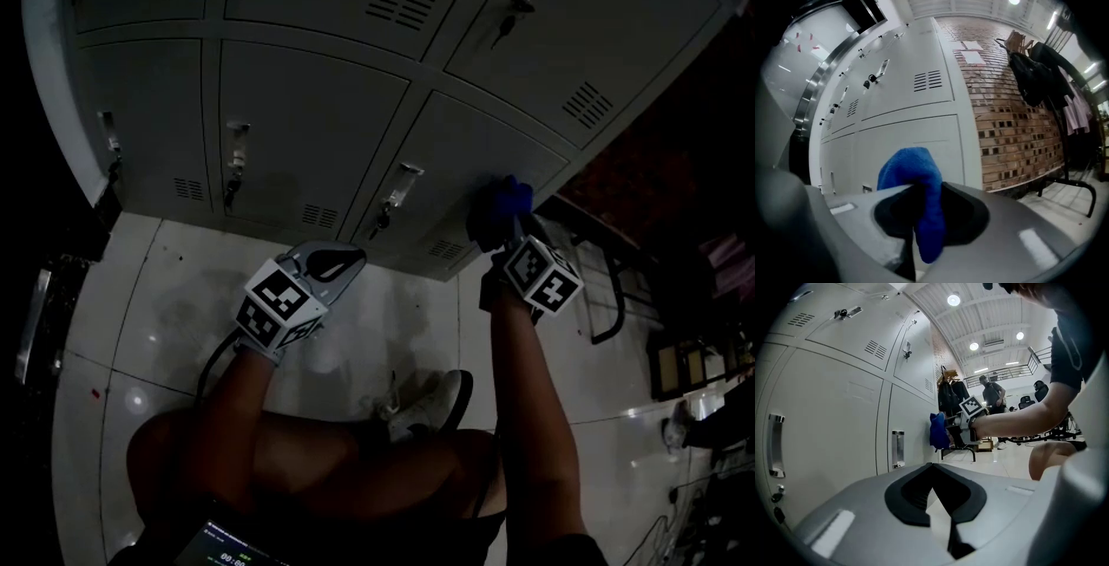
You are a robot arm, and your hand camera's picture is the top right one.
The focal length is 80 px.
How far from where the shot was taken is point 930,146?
14.6 cm

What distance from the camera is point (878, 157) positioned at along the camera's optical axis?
166mm

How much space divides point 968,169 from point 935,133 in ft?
0.27

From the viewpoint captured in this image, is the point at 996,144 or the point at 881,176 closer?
the point at 881,176

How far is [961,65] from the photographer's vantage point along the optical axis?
2.145 ft

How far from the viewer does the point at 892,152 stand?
0.523 ft

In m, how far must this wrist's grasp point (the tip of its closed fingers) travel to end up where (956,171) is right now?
0.05

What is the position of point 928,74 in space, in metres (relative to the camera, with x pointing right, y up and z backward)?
(-0.010, 0.165, -0.174)

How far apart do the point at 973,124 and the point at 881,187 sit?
0.534 ft

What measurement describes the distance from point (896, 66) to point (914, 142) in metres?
0.27

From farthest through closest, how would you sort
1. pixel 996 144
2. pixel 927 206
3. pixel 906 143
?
pixel 996 144
pixel 906 143
pixel 927 206

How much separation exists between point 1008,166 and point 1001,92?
0.61 m

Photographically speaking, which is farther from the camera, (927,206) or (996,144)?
(996,144)

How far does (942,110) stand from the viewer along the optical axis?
5.96 inches

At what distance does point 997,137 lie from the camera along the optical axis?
1.643 ft

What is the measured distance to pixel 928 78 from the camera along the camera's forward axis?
171 mm

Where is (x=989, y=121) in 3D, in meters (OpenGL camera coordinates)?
(0.415, 0.143, -0.529)

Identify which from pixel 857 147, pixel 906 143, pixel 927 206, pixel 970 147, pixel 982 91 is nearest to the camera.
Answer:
pixel 927 206

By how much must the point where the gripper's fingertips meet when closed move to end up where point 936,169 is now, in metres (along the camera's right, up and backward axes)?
(0.011, 0.019, 0.010)

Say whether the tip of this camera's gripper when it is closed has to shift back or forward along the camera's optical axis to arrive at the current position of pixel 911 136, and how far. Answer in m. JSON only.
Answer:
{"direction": "forward", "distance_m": 0.049}

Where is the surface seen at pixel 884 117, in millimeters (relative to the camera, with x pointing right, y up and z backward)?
(-113, 56, -178)

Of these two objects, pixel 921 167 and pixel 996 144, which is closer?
pixel 921 167

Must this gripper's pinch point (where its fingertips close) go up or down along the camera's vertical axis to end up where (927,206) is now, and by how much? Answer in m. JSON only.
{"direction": "down", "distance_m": 0.025}

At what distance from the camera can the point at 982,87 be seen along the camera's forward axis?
1.899ft

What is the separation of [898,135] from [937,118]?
0.281 feet

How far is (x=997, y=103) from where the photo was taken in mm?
533

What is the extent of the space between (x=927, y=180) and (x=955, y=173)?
0.06m
